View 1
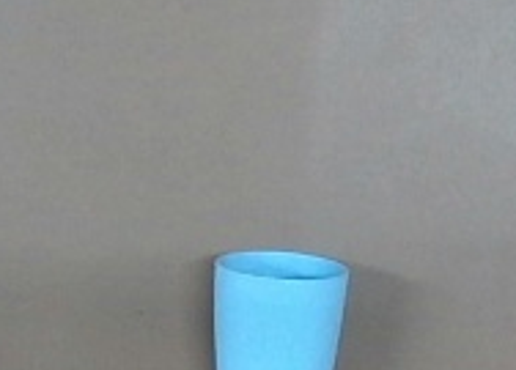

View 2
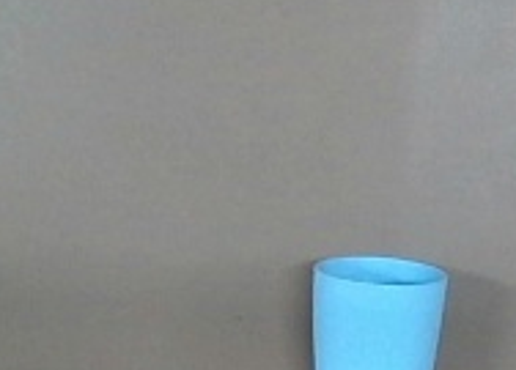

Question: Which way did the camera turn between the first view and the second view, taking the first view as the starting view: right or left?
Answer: left

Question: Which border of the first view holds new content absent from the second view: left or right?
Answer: right

